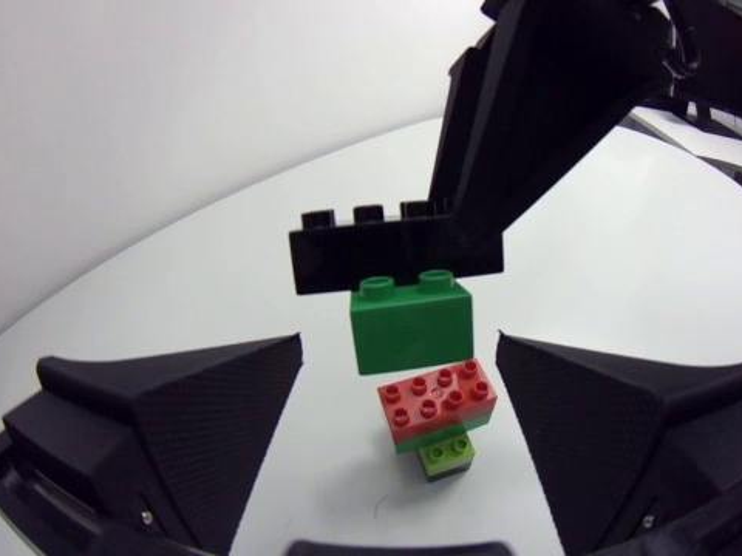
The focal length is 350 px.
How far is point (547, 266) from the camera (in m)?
0.38
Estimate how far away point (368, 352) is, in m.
0.09
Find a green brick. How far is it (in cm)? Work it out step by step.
Position in the image: (410, 318)
Edge pixels: (351, 328), (471, 312)
Span in pixels = √((471 - 351)² + (328 - 312)²) = 121 px
Actual span ≈ 3.1 cm
Distance from the camera = focal length · actual span / span in pixels = 350 · 3.1 / 121 = 9.0 cm
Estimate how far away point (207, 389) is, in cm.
6.1
